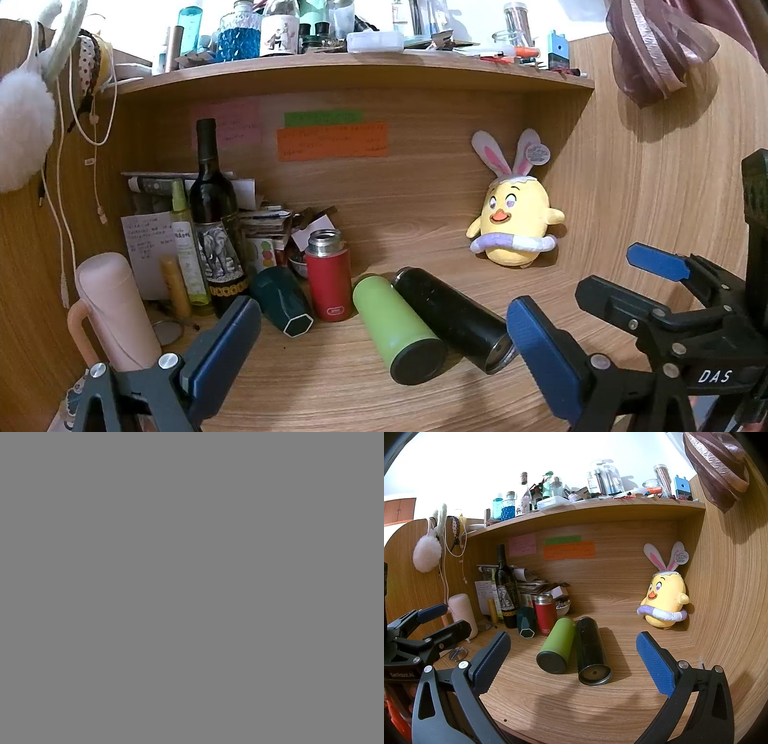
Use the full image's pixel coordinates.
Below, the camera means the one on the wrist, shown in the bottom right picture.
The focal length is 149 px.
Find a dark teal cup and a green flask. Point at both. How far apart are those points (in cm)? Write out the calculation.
Dark teal cup: pixel (526, 623), depth ≈ 42.3 cm
Green flask: pixel (557, 645), depth ≈ 29.9 cm
Gap in the image plane ≈ 10.9 cm
Depth gap = 42.3 − 29.9 = 12.4 cm
Total distance = √(gap in the image plane² + depth gap²) = √(10.9² + 12.4²) = 16.5 cm
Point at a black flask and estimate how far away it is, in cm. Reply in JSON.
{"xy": [592, 651], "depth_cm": 27.4}
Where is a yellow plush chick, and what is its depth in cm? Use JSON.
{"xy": [664, 605], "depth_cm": 35.4}
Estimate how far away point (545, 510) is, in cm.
31.2
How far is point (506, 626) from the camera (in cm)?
50.7
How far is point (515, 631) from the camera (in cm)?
47.6
